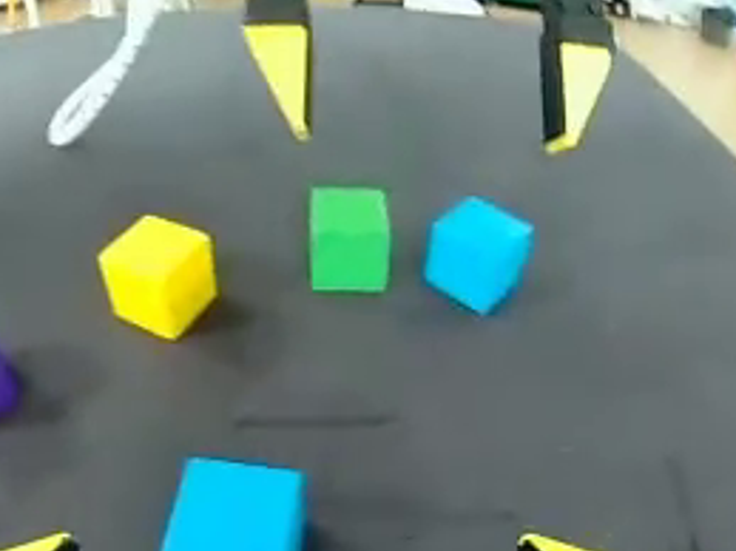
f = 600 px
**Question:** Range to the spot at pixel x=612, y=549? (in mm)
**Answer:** ~161 mm

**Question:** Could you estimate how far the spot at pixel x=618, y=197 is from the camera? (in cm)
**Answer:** ~31.9 cm

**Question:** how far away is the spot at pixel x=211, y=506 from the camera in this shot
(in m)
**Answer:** ~0.135 m

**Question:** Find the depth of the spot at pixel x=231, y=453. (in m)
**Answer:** ~0.180 m

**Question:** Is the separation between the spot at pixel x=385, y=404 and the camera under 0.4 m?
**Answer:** yes

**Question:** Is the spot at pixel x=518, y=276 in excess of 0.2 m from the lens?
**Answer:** yes

